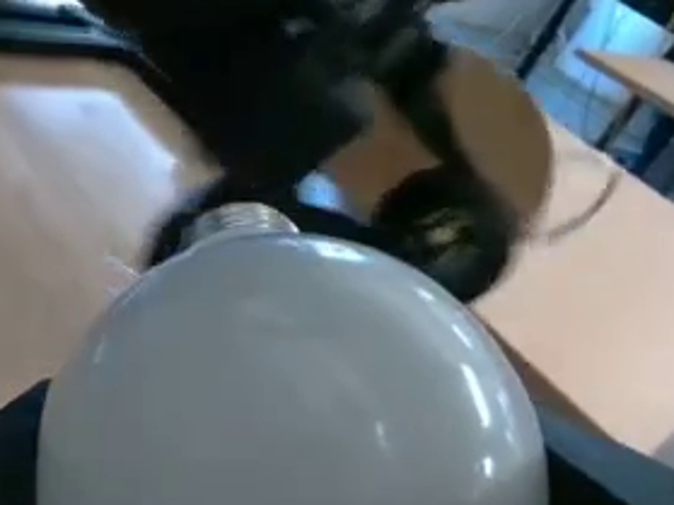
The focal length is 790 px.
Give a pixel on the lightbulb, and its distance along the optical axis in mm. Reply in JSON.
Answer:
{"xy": [291, 472], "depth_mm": 71}

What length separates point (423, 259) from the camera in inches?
12.60

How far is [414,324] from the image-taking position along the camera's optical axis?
0.080 meters

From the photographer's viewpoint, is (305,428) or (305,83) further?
(305,83)

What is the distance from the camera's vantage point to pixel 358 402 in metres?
0.074

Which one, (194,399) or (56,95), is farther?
(56,95)

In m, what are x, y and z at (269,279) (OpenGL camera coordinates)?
(-0.007, -0.003, -0.078)

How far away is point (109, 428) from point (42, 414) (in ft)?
0.045

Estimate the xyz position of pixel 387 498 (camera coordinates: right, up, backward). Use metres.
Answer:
(0.004, -0.022, -0.072)

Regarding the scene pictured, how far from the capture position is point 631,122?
3.289 meters

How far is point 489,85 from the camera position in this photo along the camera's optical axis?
32.0cm

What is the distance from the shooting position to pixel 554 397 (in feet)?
2.140

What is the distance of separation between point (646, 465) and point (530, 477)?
0.040ft

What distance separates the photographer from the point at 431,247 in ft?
1.053

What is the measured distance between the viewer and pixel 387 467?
7.3cm

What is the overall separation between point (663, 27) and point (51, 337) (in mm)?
3120

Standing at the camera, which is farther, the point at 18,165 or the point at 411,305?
the point at 18,165

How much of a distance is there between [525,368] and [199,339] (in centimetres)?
61.7
